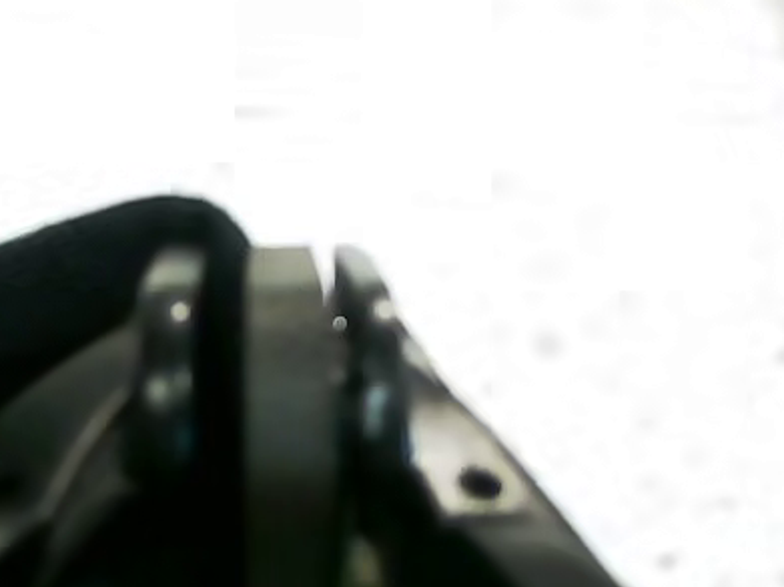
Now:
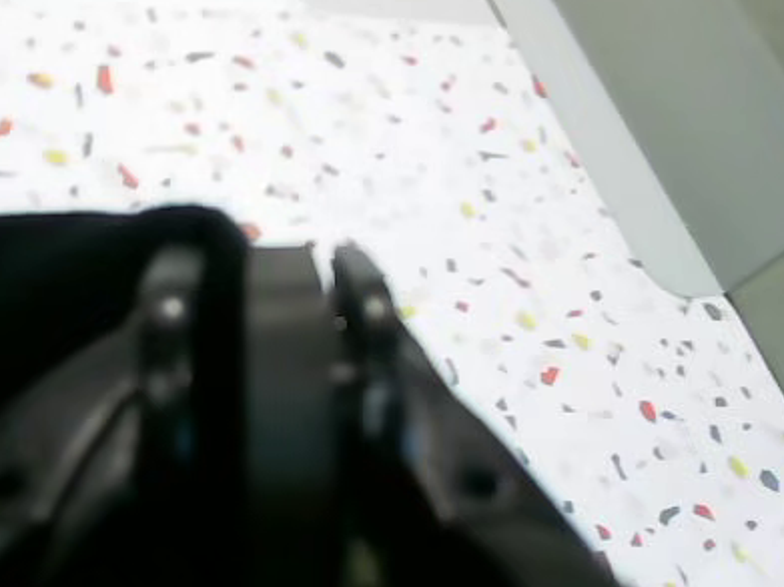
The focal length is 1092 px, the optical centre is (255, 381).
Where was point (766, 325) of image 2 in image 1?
out of view
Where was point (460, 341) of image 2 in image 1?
[701, 314]
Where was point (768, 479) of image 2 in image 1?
out of view
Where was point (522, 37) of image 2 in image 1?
out of view
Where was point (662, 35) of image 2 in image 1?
out of view
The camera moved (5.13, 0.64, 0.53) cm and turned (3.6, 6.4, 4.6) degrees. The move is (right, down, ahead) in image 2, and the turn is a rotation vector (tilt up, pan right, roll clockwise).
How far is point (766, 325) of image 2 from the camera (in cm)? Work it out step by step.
In image 1: out of view, so can't triangulate
Estimated depth: about 69.5 cm
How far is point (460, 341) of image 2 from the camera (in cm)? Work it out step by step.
In image 1: (701, 314)
Lens distortion: small
With the camera's turn undone = (701, 314) rotated by (-3.6, -6.4, -4.6) degrees = (560, 355)
Shift in x = 560 - 460 = 100 px
Pixels from centre = 560 - 255 = 305 px
Depth = (focal length * move right - pixels from centre * move ahead) / shift = (1092 * 5.13 - 305 * 0.53) / 100 = (5601.96 - 161.65) / 100 = 5440.31 / 100 = 54.4 cm
